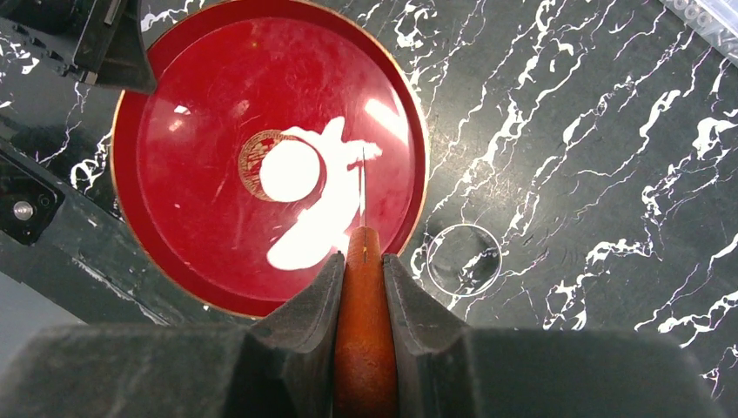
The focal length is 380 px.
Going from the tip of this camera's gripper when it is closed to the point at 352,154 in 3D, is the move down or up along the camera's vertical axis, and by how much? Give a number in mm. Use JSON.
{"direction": "up", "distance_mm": 75}

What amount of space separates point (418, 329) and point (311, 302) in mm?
29

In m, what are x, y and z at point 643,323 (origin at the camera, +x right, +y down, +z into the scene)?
(0.283, 0.114, 0.386)

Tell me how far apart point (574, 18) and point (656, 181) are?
17.7 cm

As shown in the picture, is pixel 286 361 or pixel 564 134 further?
pixel 564 134

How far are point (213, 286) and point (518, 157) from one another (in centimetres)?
33.6

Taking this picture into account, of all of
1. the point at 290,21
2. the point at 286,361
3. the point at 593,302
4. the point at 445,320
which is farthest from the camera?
the point at 593,302

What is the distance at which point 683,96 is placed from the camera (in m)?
0.357

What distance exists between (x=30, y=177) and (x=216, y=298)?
0.231 meters

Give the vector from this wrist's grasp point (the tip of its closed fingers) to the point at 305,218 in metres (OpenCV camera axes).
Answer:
(-0.056, -0.012, 0.232)

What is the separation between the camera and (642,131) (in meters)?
0.362

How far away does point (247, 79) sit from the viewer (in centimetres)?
36.6

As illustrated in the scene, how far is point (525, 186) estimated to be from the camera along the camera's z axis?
1.225 feet

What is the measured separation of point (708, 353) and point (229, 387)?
0.524m

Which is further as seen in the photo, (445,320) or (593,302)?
(593,302)

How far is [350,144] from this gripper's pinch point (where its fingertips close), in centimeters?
23.7

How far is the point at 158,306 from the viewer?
0.405m

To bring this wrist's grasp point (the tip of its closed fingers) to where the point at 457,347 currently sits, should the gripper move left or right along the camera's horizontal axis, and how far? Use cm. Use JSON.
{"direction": "right", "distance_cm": 1.7}

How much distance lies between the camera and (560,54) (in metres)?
0.357

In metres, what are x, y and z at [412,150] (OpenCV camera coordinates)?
(0.042, -0.061, 0.370)

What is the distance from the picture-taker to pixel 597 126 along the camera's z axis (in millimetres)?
364

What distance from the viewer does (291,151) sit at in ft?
1.223

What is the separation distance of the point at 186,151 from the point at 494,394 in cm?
40.4

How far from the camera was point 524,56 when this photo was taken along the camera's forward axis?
35.8 cm

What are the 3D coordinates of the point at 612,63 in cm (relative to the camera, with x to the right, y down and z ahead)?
(23.1, -14.3, 35.6)

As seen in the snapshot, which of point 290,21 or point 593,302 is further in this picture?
point 593,302

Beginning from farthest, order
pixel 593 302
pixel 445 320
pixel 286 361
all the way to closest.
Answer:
1. pixel 593 302
2. pixel 445 320
3. pixel 286 361
